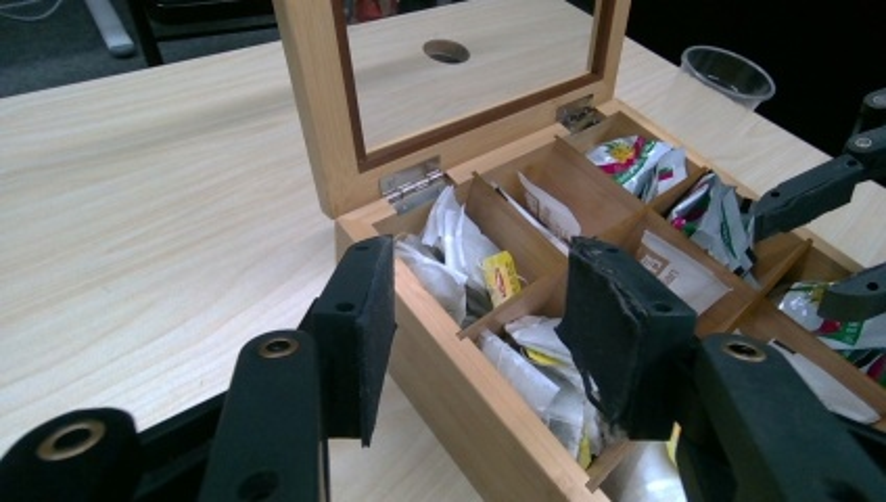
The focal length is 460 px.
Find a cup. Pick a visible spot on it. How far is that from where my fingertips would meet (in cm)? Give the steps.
Where the fingertips would meet: pixel (481, 281), depth ≈ 11.4 cm
Cup: pixel (728, 74), depth ≈ 35.4 cm
Forward = object depth - fingertip depth = 35.4 - 11.4 = 24.0 cm
Right of the fingertips ≈ 21.5 cm
Down from the fingertips ≈ -14.7 cm
Distance = √(forward² + right² + down²) = √(24.0² + 21.5² + (-14.7)²) = 35.4 cm
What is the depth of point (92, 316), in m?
0.238
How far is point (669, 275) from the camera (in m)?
0.242
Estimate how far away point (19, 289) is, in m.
0.240
